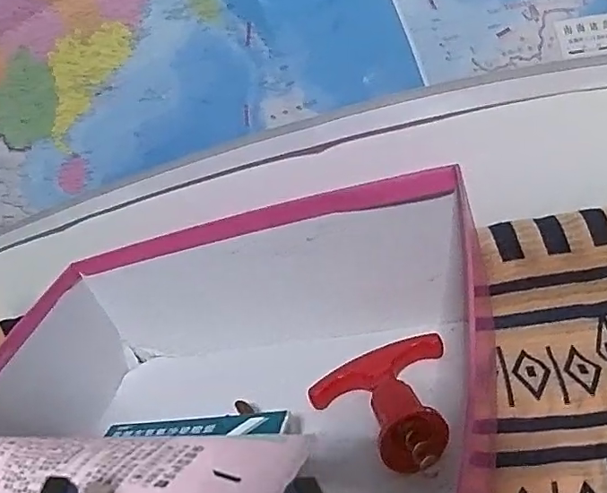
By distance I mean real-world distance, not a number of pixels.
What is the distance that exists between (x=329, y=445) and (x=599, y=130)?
24.6 centimetres

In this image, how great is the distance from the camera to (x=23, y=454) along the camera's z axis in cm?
13.7

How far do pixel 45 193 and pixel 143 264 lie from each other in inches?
5.02

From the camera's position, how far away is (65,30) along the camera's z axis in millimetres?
351

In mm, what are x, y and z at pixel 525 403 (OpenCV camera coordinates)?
(126, 79, 279)

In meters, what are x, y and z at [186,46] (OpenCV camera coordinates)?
(-0.070, -0.133, 0.341)

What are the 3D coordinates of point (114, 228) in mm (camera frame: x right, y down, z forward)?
(-152, -18, 432)

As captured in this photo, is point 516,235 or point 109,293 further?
point 109,293

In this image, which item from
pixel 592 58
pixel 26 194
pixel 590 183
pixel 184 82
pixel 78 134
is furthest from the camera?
pixel 26 194

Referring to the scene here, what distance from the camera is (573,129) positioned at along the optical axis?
300 mm

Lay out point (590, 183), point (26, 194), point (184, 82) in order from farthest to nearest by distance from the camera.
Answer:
point (26, 194) > point (184, 82) > point (590, 183)

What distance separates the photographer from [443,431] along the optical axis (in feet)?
0.83

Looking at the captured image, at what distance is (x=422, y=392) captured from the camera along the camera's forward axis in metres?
0.30

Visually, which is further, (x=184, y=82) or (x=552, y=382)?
(x=184, y=82)

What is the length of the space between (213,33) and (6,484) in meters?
0.29

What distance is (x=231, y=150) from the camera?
1.215ft

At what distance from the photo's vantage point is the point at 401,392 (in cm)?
27.5

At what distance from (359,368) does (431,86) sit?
17.3 centimetres

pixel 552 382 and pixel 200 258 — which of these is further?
pixel 200 258

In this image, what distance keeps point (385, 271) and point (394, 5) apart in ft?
0.52

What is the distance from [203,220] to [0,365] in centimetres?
17.9

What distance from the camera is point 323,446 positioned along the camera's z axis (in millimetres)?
293

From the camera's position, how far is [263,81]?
341 millimetres
